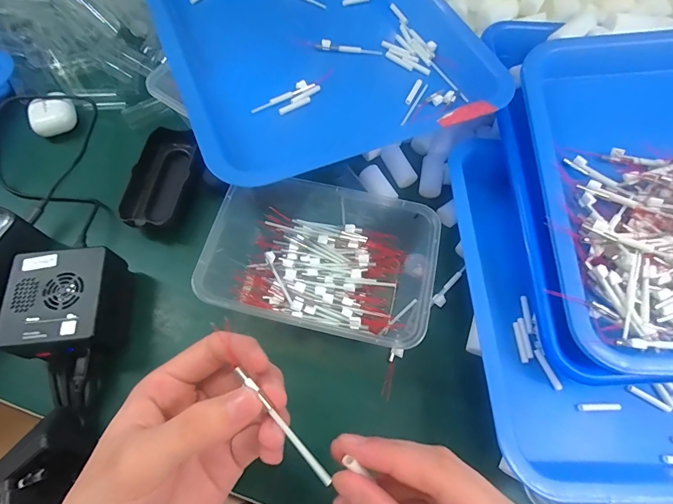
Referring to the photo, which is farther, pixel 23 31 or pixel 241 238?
pixel 23 31

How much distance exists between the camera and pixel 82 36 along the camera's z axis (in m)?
0.44

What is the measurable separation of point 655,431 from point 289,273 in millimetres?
294

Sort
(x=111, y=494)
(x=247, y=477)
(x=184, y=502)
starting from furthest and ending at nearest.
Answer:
(x=247, y=477) > (x=184, y=502) > (x=111, y=494)

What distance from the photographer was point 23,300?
10.75 inches

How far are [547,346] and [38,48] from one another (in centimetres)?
60.8

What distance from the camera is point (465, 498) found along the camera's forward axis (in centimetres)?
14.0

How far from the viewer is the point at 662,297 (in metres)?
0.27

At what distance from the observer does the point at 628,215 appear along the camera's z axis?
0.982ft

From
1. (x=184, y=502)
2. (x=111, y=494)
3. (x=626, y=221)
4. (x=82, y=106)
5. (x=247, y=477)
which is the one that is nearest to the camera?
(x=111, y=494)

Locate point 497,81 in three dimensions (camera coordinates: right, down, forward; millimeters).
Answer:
(135, -144, 328)

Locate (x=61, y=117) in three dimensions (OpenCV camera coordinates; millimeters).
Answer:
(-298, -145, 401)

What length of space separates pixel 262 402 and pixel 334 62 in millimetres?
321

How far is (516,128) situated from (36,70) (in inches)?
20.55

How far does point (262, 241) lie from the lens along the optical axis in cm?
34.5

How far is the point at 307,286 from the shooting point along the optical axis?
30.7 cm

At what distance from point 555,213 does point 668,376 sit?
0.13 m

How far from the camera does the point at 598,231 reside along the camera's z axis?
27.6cm

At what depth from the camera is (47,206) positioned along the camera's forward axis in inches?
13.63

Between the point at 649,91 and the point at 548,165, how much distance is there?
16.9 centimetres

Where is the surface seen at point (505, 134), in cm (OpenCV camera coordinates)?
(14.4, -10.0, 33.0)

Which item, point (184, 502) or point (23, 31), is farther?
point (23, 31)

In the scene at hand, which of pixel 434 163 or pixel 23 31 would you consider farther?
pixel 23 31
